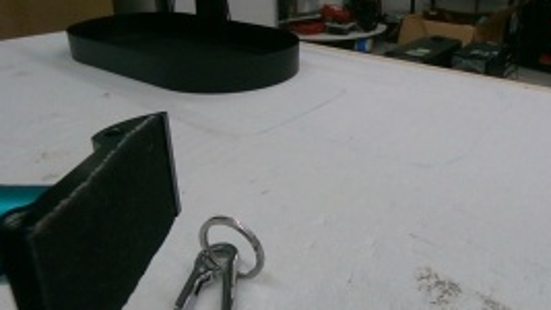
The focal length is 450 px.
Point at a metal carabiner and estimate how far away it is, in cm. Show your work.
Pixel: (215, 265)
Edge pixels: (180, 295), (233, 299)
Apparent size = √((233 − 180)² + (299 − 295)²) = 53 px
Actual size ≈ 2.1 cm
Depth = focal length × actual size / apparent size = 450 × 2.1 / 53 = 17.8 cm
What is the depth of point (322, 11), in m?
3.15
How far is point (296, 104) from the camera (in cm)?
37.3
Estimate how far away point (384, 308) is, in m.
0.17
